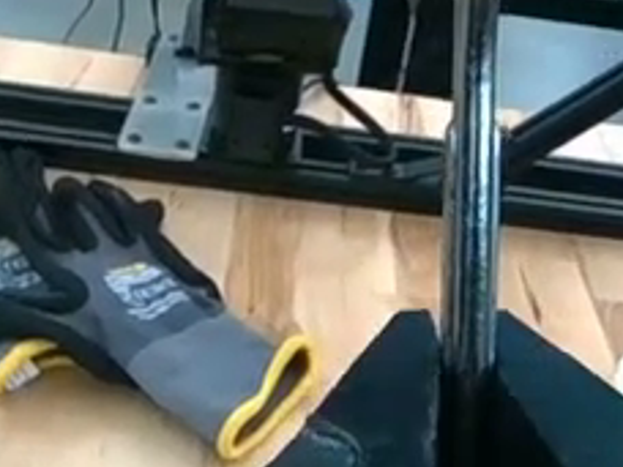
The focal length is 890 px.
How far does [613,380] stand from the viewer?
456 mm

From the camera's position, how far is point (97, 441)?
0.401m

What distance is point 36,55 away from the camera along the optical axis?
0.693 metres

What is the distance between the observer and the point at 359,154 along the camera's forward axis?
59.7cm

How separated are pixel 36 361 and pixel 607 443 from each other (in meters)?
0.382

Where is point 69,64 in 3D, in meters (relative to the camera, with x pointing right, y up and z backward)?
(-0.184, 0.131, -0.691)

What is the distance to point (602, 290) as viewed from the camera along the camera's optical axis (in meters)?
0.540

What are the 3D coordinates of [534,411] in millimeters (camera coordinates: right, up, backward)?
(19, -15, -76)

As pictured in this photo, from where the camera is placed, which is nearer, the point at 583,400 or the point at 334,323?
the point at 583,400

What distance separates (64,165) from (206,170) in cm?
8.8

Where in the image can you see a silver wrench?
[465,107]

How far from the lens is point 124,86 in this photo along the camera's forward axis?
0.673 meters

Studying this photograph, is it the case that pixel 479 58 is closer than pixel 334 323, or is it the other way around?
pixel 479 58

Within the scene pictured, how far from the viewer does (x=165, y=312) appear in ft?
1.453

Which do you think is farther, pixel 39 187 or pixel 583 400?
pixel 39 187

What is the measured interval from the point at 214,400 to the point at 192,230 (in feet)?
0.516

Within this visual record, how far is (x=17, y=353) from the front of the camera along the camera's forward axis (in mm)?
407
